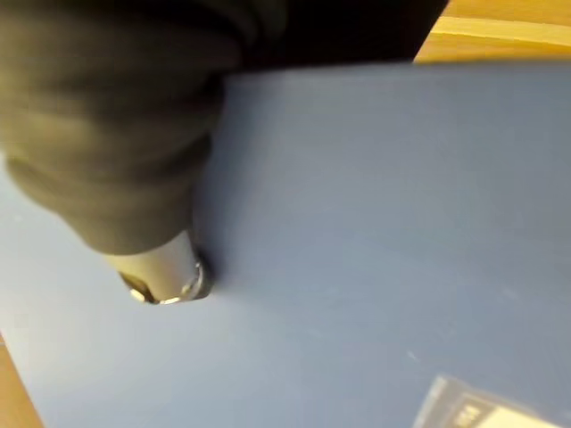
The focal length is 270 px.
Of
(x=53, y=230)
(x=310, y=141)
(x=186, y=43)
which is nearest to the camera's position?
(x=186, y=43)

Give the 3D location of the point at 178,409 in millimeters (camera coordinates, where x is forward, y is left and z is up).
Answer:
(121, 43, -82)

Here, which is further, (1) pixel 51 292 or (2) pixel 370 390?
(1) pixel 51 292

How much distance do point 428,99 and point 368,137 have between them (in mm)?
13

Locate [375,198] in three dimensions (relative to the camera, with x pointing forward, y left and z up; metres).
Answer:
(0.065, -0.024, 0.006)

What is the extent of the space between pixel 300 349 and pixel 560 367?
0.066m

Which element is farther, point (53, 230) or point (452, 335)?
point (53, 230)

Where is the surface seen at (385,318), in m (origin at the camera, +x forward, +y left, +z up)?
(0.075, -0.030, -0.026)

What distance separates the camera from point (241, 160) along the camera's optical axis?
7.1cm

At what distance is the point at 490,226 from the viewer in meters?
0.060

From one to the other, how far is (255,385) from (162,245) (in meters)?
0.068

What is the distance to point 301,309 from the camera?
0.082m

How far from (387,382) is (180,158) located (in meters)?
0.085

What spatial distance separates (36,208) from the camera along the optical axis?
0.098 metres

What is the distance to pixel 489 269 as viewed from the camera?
63 millimetres

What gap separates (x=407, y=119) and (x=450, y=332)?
0.055 meters

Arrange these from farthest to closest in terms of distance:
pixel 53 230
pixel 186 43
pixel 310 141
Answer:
pixel 53 230 > pixel 310 141 > pixel 186 43

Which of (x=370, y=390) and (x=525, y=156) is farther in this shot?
(x=370, y=390)

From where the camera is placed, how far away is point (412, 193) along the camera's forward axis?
0.062 m

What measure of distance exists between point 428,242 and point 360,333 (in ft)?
0.108

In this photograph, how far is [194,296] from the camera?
3.12 inches

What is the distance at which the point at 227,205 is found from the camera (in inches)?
3.04

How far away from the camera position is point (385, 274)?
0.232ft
